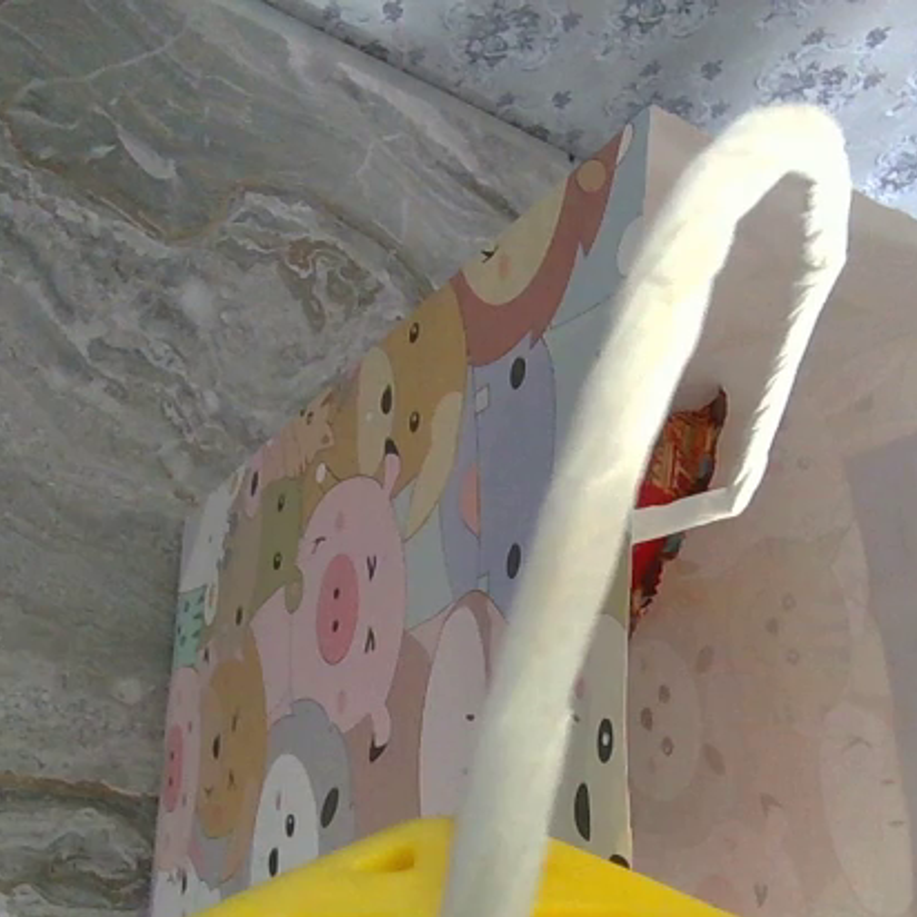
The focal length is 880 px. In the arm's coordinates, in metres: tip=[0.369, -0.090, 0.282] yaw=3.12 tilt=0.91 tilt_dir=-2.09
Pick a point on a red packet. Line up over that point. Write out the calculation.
Red packet: at (679, 472)
Where the gripper would land: (56, 831)
Gap right in the picture ≈ 0.113 m
Gap up in the picture ≈ 0.092 m
Picture right, in the arm's axes = (cos(yaw), sin(yaw)) = (cos(3.12), sin(3.12)) = (-1.000, 0.022)
Picture up, in the arm's axes = (-sin(yaw), cos(yaw)) = (-0.022, -1.000)
Move = gap right · picture right + gap up · picture up = 0.113 · (-1.000, 0.022) + 0.092 · (-0.022, -1.000) = (-0.115, -0.090) m
Goal = tip + move = (0.369, -0.090) + (-0.115, -0.090) = (0.254, -0.180) m
Distance to move = √((-0.115)² + (-0.090)²) = 0.146 m
Lined up before the move (within 0.02 m)? 0.146 ≥ 0.02, so no
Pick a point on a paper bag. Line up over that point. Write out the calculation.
Paper bag: at (379, 646)
Where the gripper would land: (56, 831)
Gap right in the picture ≈ 0.029 m
Gap up in the picture ≈ 0.040 m
Picture right, in the arm's axes = (cos(yaw), sin(yaw)) = (cos(3.12), sin(3.12)) = (-1.000, 0.022)
Picture up, in the arm's axes = (-sin(yaw), cos(yaw)) = (-0.022, -1.000)
Move = gap right · picture right + gap up · picture up = 0.029 · (-1.000, 0.022) + 0.040 · (-0.022, -1.000) = (-0.030, -0.039) m
Goal = tip + move = (0.369, -0.090) + (-0.030, -0.039) = (0.339, -0.129) m
Distance to move = √((-0.030)² + (-0.039)²) = 0.049 m
Lined up before the move (within 0.02 m)? 0.049 ≥ 0.02, so no
